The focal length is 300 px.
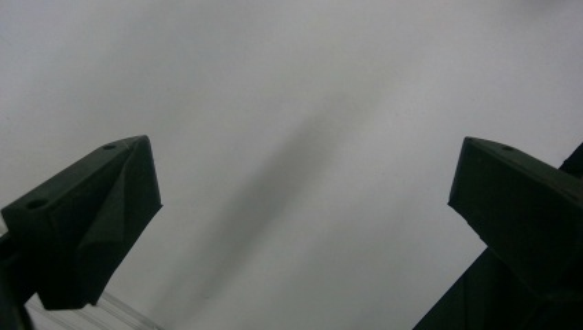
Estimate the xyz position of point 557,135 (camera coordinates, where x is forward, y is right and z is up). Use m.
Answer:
(0.178, 0.161, 0.017)

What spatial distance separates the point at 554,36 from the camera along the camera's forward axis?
17.0 cm

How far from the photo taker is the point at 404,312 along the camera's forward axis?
0.183 metres

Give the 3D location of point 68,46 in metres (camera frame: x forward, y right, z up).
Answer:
(0.147, -0.111, 0.059)

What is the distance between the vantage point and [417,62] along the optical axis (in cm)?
16.5

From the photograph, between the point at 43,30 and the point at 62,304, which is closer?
the point at 62,304

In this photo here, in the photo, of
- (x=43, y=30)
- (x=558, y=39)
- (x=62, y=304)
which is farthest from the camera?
(x=558, y=39)

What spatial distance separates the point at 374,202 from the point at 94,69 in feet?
0.544

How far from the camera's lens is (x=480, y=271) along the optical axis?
0.604 ft

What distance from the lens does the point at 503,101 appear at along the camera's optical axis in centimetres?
17.2

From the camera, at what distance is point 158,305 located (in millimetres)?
168

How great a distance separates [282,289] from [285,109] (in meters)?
0.104

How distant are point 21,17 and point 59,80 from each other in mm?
33

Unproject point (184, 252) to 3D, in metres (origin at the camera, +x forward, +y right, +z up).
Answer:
(0.166, -0.059, -0.049)

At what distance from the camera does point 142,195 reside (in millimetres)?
82

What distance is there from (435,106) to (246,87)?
0.106 metres

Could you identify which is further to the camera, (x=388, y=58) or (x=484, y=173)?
(x=388, y=58)

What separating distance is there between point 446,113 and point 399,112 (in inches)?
1.11

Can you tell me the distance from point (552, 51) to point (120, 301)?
0.934ft

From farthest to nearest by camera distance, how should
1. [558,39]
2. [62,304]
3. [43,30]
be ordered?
[558,39] > [43,30] > [62,304]

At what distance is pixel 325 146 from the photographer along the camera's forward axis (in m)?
0.166

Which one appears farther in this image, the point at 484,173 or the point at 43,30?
the point at 43,30

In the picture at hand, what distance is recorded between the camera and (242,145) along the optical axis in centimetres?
16.2
